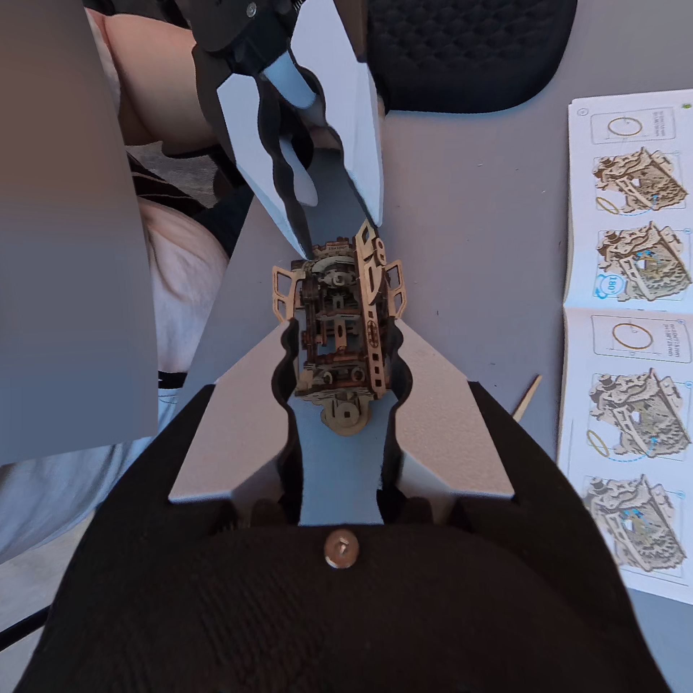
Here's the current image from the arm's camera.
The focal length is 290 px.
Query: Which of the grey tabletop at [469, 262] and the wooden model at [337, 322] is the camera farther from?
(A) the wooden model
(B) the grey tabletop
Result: (B)
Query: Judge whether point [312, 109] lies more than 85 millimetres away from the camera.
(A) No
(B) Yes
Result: (B)
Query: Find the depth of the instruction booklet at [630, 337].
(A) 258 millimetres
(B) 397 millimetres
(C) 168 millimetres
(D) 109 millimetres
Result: (C)
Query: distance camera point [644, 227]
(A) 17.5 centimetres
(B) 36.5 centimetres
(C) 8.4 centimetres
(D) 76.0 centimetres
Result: (A)
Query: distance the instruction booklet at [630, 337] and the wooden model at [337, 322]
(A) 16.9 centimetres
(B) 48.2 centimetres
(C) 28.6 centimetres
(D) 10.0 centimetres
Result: (A)
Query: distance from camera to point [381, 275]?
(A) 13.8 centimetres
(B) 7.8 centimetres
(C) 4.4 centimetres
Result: (A)
